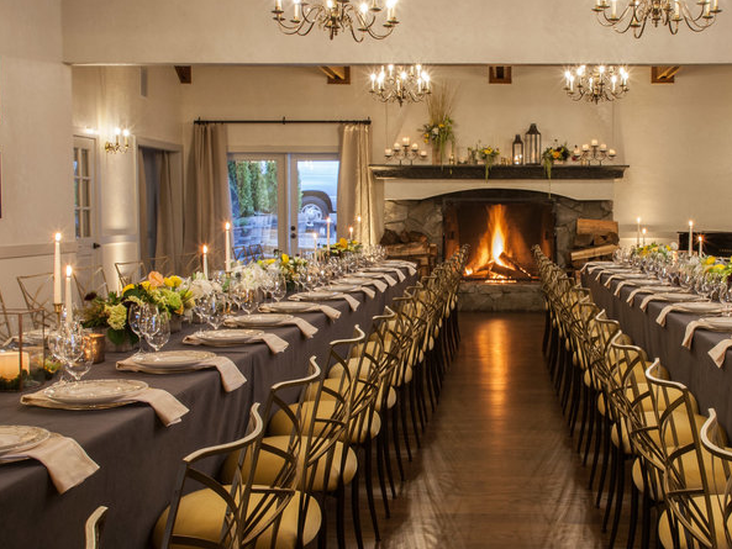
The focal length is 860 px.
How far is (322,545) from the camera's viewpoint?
286cm

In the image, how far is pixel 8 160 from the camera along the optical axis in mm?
8475

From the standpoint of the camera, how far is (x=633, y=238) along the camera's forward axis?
13083 mm

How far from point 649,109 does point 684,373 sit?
935 centimetres

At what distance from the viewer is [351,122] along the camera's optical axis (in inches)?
540

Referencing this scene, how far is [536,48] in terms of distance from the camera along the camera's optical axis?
27.7ft

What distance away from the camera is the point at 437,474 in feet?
15.7

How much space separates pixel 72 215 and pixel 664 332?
21.9 ft

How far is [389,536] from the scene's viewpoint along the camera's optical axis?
3894 millimetres

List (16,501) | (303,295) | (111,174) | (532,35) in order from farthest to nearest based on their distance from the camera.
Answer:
(111,174) > (532,35) > (303,295) > (16,501)

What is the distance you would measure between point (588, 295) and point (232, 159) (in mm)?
9564

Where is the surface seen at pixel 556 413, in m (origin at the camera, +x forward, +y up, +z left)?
(6.08, -1.01, -1.38)

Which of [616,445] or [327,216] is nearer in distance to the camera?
[616,445]

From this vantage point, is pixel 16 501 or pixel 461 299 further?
pixel 461 299

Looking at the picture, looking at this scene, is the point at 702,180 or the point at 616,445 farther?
the point at 702,180

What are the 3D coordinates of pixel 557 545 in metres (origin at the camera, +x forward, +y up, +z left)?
(3.63, -1.18, -0.83)

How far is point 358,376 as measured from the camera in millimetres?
3502

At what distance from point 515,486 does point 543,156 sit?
9.32 metres

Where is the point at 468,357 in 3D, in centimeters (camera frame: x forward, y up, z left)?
(871, -84, -106)

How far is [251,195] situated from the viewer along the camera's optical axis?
14.3 meters

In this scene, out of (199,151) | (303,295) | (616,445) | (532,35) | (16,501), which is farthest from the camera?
(199,151)

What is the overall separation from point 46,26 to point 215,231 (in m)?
4.96

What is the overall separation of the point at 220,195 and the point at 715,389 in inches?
430
